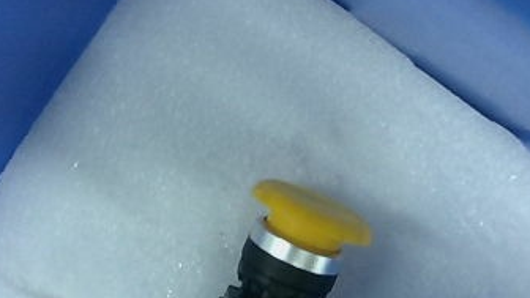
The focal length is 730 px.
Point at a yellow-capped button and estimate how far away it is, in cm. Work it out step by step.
Pixel: (308, 218)
Edge pixels: (254, 196), (364, 244)
Span in pixels = sqrt((364 - 254)**2 + (244 - 196)**2) = 120 px
Actual span ~ 3.5 cm
Depth = focal length * actual span / span in pixels = 730 * 3.5 / 120 = 21.3 cm
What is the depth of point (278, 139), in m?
0.238
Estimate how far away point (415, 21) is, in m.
0.185
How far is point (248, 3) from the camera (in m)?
0.233
